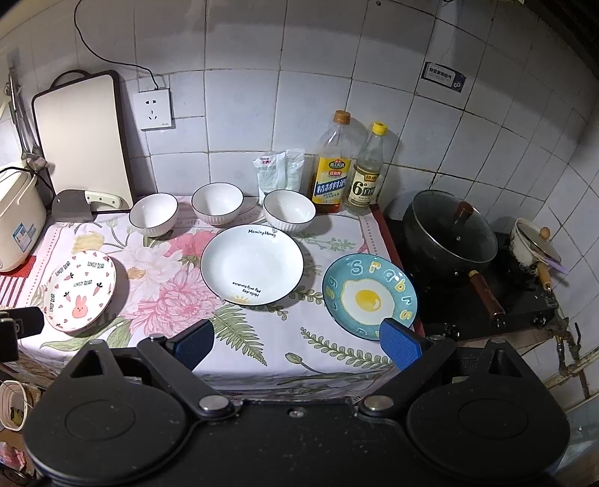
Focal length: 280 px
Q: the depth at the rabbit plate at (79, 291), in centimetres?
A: I'd say 46.5 centimetres.
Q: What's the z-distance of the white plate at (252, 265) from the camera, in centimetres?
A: I'd estimate 56.9 centimetres.
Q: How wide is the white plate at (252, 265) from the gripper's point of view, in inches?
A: 8.0 inches wide.
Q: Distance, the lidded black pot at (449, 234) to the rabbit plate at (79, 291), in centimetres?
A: 82.1 centimetres
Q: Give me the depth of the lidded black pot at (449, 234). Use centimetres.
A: The camera is 55.5 centimetres from the lidded black pot at (449, 234).
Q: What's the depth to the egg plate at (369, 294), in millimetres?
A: It's roughly 551 millimetres from the lens.
